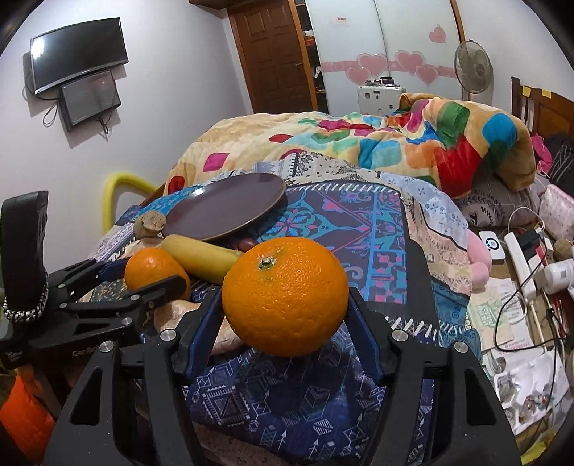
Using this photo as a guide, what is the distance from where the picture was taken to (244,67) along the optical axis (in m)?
2.197

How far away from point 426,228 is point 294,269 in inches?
16.25

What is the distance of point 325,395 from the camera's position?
0.365ft

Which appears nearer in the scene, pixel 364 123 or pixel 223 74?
pixel 364 123

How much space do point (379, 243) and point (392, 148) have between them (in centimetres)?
43.0

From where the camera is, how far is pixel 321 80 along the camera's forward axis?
1.697 metres

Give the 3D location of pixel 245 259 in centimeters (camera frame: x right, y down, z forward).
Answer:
(-2.0, 1.3, 10.5)

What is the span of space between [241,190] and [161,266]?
226 millimetres

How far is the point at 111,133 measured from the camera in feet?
3.233

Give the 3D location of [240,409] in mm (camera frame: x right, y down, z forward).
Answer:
(-30, 114, 110)

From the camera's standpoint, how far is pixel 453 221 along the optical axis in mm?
394

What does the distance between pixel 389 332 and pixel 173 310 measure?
0.147m

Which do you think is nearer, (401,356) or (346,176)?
(401,356)

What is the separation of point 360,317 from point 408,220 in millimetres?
201

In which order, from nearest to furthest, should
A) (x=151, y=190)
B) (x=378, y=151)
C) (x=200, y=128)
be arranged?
(x=378, y=151) → (x=151, y=190) → (x=200, y=128)

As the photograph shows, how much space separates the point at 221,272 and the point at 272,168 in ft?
1.327

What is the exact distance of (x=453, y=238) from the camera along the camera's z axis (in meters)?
0.375

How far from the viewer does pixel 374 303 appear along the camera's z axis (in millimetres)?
160

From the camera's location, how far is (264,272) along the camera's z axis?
0.310ft

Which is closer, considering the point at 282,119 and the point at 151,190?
the point at 282,119

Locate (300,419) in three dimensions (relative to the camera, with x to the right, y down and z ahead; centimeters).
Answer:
(0.9, 11.3, 10.1)

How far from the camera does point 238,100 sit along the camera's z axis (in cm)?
241.4

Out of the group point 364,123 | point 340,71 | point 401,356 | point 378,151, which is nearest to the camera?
point 401,356
